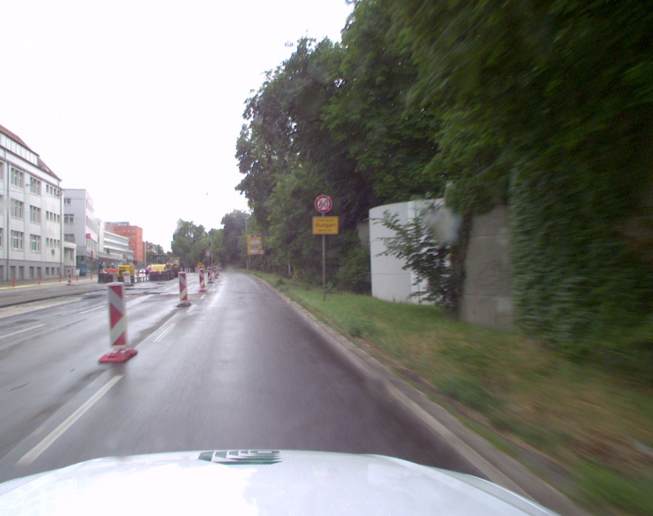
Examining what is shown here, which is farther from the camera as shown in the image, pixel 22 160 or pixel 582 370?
pixel 22 160

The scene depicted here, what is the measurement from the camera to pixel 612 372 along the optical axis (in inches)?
262

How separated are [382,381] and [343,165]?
22849 mm

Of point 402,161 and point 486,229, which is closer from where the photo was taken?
point 486,229

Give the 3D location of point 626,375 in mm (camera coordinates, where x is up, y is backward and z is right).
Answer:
(-1166, -5631, 2892)

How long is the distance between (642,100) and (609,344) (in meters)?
3.01

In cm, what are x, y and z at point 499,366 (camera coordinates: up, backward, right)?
(-141, -713, 218)

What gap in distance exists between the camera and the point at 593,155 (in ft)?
28.6

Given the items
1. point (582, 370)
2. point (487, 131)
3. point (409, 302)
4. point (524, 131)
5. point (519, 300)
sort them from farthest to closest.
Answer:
1. point (409, 302)
2. point (487, 131)
3. point (519, 300)
4. point (524, 131)
5. point (582, 370)

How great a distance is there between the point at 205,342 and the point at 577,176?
7024mm

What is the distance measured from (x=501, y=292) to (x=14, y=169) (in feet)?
194

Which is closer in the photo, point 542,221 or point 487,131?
point 542,221

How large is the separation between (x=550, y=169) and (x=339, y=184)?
56.3ft

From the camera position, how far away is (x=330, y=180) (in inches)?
1152

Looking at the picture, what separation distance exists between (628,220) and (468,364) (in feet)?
11.8

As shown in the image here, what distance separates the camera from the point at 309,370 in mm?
7140

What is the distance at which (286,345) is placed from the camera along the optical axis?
931 centimetres

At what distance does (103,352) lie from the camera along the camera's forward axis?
26.3ft

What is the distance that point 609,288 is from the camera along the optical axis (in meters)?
8.35

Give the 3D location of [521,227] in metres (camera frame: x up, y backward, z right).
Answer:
(0.56, -10.04, 3.45)

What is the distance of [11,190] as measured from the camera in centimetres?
5241

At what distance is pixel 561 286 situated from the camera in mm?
8952

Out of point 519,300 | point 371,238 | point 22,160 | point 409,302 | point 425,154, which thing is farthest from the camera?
point 22,160
